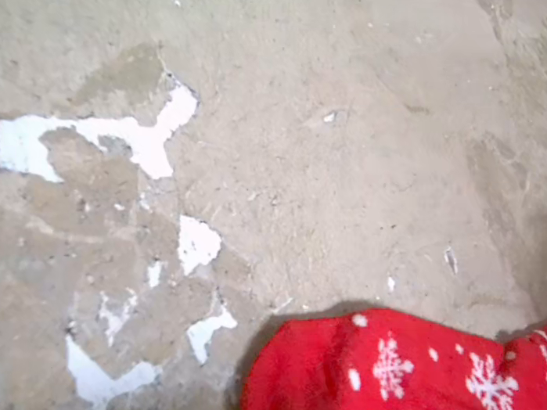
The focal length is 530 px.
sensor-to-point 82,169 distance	0.130 m
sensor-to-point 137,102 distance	0.148 m
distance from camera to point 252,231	0.155 m
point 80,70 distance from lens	0.141 m
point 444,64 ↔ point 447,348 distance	0.138 m
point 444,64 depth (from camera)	0.261 m
